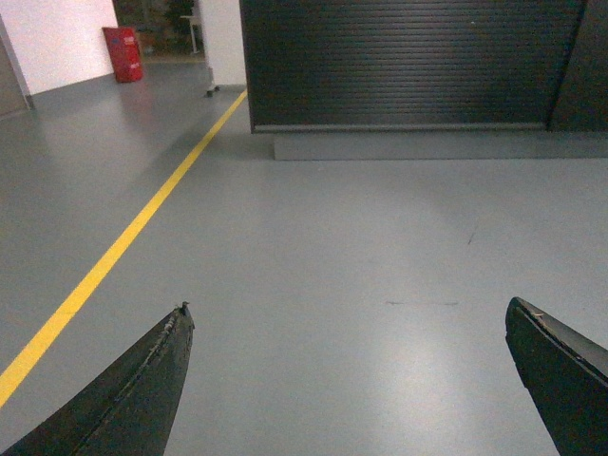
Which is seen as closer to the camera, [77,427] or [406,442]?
[77,427]

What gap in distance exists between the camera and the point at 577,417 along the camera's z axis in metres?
0.076

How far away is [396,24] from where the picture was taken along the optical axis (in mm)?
1527

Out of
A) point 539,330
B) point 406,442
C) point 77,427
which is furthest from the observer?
point 406,442

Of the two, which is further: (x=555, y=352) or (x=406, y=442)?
(x=406, y=442)

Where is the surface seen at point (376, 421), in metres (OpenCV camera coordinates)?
(0.117, 0.338, 0.695)

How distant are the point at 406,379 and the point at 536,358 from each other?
739 mm

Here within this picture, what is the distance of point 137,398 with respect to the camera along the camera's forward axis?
7.3cm

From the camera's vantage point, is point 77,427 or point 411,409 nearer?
point 77,427

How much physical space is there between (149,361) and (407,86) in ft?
5.641

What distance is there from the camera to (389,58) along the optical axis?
1.560m

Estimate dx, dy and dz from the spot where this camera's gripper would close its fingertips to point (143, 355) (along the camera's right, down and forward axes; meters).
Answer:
(-0.043, 0.002, -0.022)

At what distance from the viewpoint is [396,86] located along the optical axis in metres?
1.611

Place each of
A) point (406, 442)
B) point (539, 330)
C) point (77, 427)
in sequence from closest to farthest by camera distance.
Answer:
point (77, 427)
point (539, 330)
point (406, 442)

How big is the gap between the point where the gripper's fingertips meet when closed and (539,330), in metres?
0.045

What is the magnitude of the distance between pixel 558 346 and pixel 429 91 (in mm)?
1721

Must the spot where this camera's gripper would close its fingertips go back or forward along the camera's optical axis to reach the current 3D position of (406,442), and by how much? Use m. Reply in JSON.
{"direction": "forward", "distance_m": 0.556}

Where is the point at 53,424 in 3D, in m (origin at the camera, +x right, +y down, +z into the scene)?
(-0.044, 0.032, 0.065)

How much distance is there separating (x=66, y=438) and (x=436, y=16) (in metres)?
1.789

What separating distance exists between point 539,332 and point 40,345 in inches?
41.65

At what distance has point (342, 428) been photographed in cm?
68.5

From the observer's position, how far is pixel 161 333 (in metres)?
0.084

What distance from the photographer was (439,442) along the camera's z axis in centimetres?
65.5

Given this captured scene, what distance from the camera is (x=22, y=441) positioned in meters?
0.062

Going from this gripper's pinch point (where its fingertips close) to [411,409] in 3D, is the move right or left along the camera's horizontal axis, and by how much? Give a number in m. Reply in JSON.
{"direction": "right", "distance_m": 0.176}

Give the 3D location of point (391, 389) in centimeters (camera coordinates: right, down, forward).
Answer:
(15.6, 29.9, 74.7)
